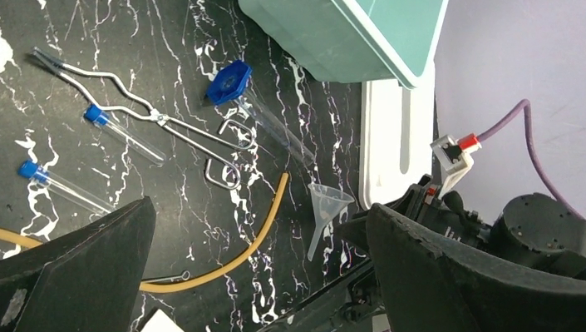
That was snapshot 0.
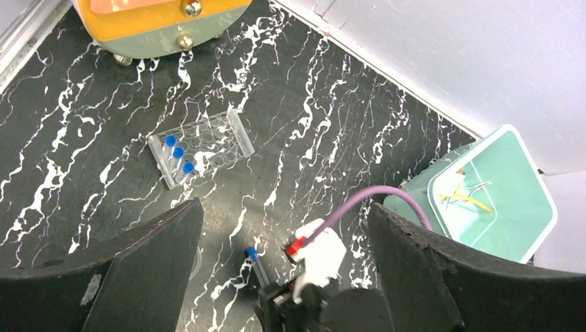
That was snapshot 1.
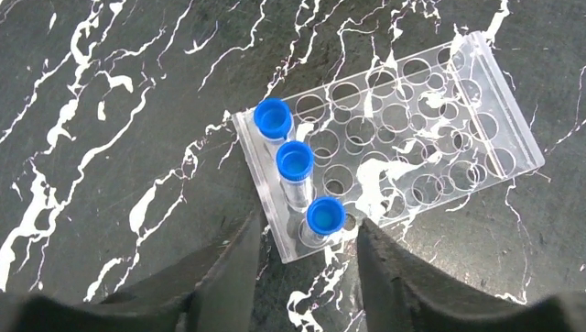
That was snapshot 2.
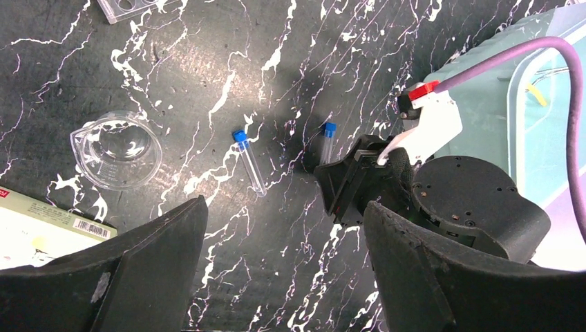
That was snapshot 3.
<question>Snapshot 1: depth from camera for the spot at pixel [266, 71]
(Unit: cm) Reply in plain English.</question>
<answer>That's 53.7 centimeters.</answer>
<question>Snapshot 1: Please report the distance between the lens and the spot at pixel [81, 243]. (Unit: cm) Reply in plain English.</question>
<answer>Roughly 37.6 centimeters from the viewpoint.</answer>
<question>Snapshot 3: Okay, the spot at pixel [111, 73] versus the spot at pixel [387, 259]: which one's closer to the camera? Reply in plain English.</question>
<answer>Pretty sure it's the spot at pixel [387, 259].</answer>
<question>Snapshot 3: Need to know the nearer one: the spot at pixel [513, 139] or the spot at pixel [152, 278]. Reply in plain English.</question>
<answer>The spot at pixel [152, 278] is the nearer one.</answer>
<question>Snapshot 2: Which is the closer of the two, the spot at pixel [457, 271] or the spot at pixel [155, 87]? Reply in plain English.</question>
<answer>The spot at pixel [457, 271], it seems.</answer>
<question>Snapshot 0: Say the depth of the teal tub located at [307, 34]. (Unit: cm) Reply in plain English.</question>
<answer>The camera is 39.1 centimeters from the teal tub located at [307, 34].</answer>
